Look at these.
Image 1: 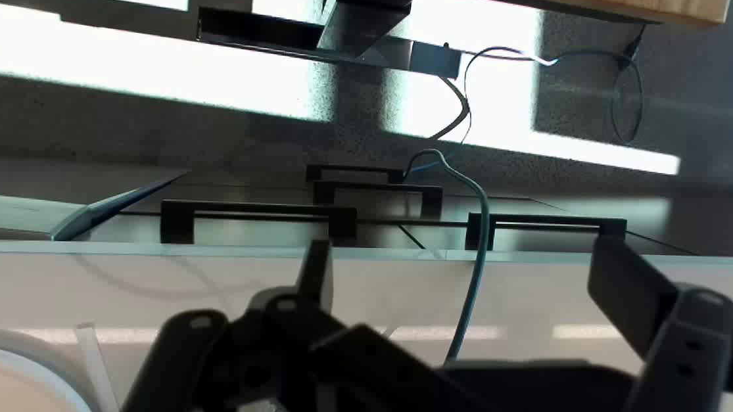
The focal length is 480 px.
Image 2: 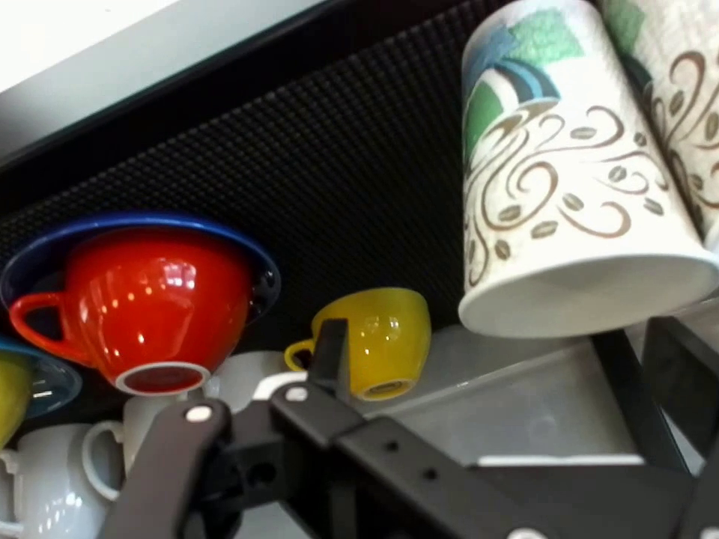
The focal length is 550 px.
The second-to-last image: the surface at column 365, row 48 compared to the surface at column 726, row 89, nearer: The surface at column 365, row 48
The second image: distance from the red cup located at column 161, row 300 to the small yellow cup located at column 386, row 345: 17.3 cm
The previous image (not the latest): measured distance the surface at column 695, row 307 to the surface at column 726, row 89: 170.3 cm
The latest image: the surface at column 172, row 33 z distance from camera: 22.8 cm
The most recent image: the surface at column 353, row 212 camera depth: 30.7 cm
